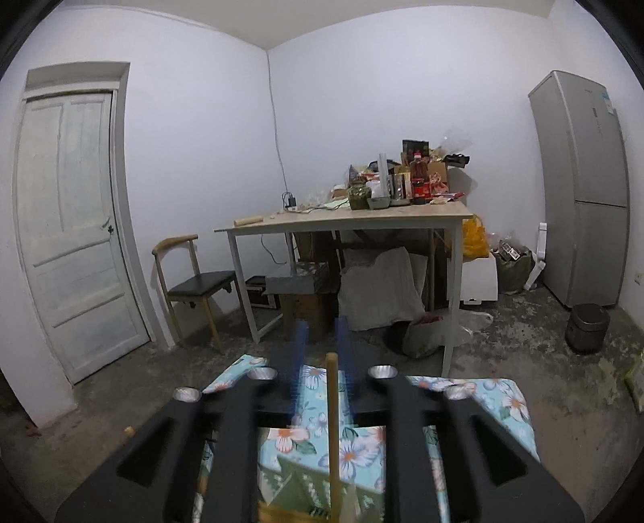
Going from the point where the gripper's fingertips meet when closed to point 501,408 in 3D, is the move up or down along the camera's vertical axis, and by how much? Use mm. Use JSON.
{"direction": "down", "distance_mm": 175}

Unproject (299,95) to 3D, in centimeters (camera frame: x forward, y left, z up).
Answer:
(210.7, 20.1, 174.7)

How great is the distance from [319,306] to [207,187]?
4.036ft

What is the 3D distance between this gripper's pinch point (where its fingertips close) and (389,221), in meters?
0.788

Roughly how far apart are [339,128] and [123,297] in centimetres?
227.1

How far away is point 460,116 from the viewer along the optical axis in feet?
4.948

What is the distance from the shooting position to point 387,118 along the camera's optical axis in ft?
5.935

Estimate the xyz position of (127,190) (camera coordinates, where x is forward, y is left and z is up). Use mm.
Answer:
(1128, 1170, 465)

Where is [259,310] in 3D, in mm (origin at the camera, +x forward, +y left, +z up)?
(1895, 468, -352)

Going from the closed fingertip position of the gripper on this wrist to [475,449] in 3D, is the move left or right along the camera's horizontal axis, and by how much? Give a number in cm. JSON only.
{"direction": "right", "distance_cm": 4.1}

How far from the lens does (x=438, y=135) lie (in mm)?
1655

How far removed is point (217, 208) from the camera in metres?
1.792

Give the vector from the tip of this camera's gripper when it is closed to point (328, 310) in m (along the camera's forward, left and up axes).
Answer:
(1.318, -0.055, -0.225)

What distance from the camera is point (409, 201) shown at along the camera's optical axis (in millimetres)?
1174

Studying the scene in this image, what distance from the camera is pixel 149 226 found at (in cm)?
129.5

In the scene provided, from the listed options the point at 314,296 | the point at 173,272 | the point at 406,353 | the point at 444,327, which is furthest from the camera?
the point at 173,272

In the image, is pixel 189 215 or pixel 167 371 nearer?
pixel 167 371

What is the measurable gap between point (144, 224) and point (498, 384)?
175.5 centimetres

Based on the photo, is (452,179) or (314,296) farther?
(452,179)

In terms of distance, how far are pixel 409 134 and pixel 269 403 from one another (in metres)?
2.194

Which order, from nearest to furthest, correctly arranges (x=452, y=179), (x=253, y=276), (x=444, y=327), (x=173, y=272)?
(x=444, y=327), (x=173, y=272), (x=452, y=179), (x=253, y=276)

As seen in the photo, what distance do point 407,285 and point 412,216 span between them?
68.6 cm

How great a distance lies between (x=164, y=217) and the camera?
1387 mm

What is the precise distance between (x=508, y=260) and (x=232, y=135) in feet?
7.993

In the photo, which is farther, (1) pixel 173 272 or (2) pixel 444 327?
(1) pixel 173 272

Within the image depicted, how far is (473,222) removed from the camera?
1565 millimetres

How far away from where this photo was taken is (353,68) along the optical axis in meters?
1.773
